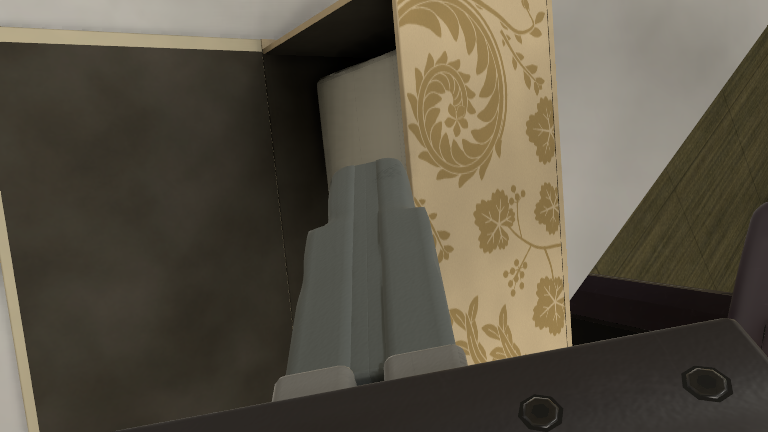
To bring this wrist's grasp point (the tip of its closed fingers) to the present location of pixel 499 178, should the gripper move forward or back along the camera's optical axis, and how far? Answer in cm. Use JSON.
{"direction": "forward", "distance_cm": 5.7}

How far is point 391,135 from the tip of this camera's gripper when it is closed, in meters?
0.095

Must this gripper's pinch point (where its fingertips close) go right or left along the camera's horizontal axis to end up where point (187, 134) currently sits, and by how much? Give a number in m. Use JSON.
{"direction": "left", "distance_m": 0.095}

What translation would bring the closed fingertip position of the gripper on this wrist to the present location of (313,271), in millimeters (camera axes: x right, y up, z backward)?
(-12, -14, 46)

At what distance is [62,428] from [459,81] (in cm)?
22.7

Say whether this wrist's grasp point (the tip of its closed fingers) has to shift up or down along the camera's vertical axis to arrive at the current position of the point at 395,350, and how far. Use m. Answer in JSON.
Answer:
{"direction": "down", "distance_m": 0.024}

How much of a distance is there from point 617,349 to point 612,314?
2.450 ft

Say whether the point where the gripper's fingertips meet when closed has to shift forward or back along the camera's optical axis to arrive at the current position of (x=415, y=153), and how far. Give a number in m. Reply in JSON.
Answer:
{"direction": "forward", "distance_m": 0.034}

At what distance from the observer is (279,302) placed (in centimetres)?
29.2

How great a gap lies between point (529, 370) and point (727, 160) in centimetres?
245.4

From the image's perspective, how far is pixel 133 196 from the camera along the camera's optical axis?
0.823 feet

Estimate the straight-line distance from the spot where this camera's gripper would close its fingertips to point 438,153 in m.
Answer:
0.049

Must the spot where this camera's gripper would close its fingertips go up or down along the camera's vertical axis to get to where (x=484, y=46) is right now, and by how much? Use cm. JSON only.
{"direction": "up", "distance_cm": 6.1}

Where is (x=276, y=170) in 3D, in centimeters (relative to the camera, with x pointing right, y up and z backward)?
(-5.8, 2.5, -28.9)

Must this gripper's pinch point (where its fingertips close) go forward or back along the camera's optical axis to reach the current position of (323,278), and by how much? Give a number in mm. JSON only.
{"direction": "back", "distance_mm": 49}

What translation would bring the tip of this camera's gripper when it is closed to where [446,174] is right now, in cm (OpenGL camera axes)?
(2.5, 1.2, -4.2)

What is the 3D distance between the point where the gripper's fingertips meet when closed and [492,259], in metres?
0.074

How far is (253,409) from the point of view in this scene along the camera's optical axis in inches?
2.69

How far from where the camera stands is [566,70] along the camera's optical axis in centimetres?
42.1

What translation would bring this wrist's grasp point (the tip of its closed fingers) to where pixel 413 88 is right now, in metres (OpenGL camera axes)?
(0.012, 0.041, -0.032)
